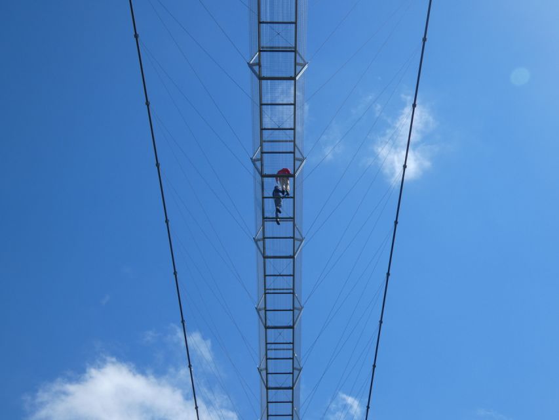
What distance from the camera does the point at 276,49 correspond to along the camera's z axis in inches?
784

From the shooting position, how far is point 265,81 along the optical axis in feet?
66.2

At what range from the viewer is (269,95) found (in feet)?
66.4

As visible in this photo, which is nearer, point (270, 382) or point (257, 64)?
point (257, 64)

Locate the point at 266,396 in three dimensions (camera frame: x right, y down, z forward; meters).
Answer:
(-0.38, 5.45, 23.56)

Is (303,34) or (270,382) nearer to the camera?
(303,34)

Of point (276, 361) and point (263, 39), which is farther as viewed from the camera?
point (276, 361)

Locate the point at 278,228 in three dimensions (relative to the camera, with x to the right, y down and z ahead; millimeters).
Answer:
(-36, 489, 21812)

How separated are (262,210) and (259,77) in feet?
11.9

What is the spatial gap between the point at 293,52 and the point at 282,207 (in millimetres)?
4162

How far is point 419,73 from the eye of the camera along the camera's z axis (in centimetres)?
1964

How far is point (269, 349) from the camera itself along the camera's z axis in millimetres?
23172

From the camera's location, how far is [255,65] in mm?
19984

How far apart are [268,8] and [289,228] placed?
5895 mm

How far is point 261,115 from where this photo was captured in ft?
66.4

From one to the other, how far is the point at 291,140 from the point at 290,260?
11.6ft

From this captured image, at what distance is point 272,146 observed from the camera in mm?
20672

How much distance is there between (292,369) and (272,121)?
7501mm

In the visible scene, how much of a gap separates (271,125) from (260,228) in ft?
9.97

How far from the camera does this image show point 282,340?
2305 cm

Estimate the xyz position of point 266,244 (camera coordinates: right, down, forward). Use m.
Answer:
(-0.36, 0.94, 21.98)
